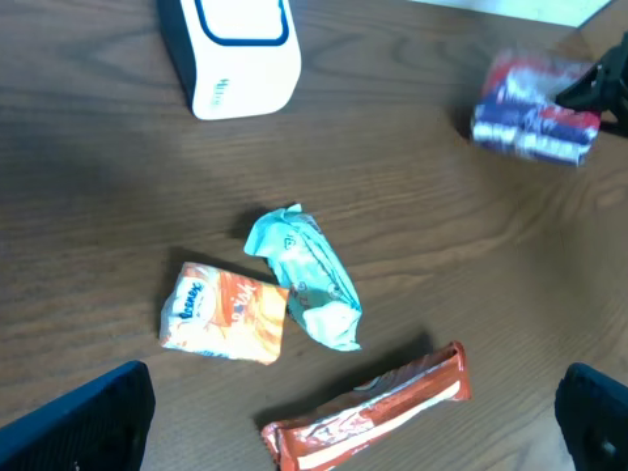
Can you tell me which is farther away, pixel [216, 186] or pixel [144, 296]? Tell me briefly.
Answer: pixel [216, 186]
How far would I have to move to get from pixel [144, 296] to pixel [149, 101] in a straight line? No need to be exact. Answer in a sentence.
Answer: The distance is about 16 centimeters.
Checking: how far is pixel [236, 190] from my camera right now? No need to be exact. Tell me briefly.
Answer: Somewhere near 35 centimeters.
